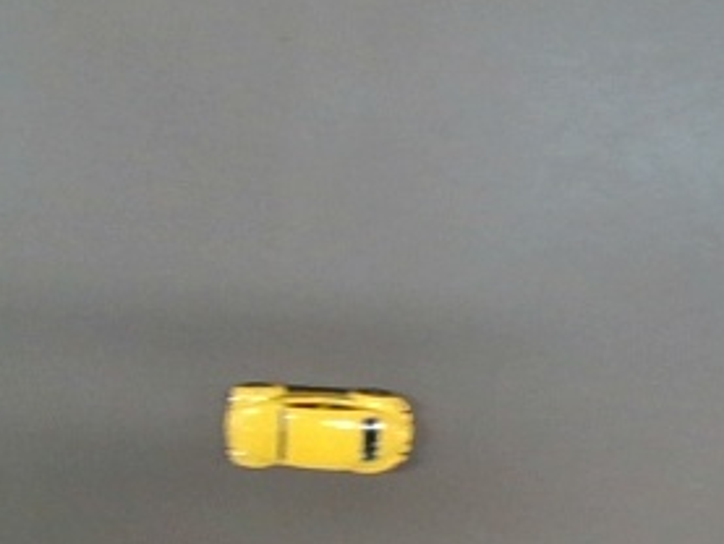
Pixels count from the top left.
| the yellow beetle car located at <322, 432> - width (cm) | 4.4 |
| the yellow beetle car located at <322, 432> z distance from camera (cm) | 56.8 |
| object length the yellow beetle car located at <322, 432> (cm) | 10.9 |
